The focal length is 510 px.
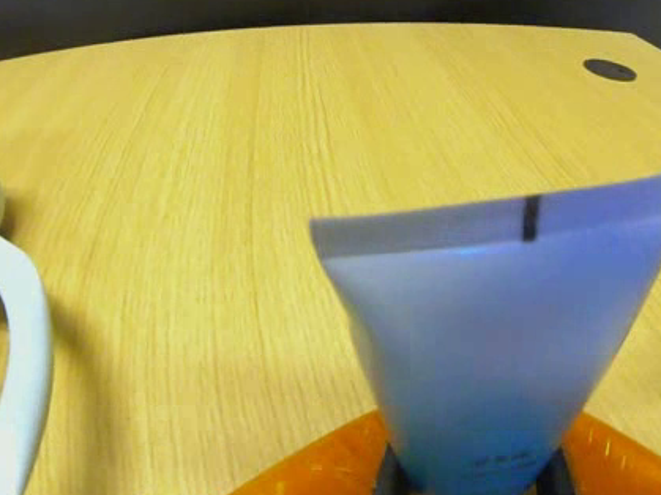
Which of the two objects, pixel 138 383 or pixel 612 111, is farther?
pixel 612 111

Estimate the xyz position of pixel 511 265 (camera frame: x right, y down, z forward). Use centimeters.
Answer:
(2.2, 0.3, 5.8)

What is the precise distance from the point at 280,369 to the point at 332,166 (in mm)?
136

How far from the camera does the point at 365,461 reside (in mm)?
115

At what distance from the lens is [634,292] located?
6.2 cm

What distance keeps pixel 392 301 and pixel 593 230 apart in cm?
2.8

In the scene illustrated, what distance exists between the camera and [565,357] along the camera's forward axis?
69 mm

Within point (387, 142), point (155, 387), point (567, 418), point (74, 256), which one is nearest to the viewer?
point (567, 418)

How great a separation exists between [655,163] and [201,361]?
0.278 meters

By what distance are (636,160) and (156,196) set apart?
277 mm

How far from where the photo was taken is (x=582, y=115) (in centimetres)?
30.3

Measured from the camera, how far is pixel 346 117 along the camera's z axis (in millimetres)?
307

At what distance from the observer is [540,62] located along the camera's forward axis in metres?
0.386

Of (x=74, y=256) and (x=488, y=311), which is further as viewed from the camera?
(x=74, y=256)

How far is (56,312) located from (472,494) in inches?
6.98

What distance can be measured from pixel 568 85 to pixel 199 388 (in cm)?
35.2

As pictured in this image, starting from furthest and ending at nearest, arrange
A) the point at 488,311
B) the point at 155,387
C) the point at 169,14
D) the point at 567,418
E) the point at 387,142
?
the point at 169,14, the point at 387,142, the point at 155,387, the point at 567,418, the point at 488,311

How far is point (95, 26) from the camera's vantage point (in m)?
0.442

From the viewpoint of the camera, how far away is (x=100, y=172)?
0.890ft

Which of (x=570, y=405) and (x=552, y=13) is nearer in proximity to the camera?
(x=570, y=405)

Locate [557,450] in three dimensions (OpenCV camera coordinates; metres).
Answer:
(0.053, 0.060, 0.109)

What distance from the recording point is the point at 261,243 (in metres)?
0.221

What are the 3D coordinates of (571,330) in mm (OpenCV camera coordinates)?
(34, 14, 65)
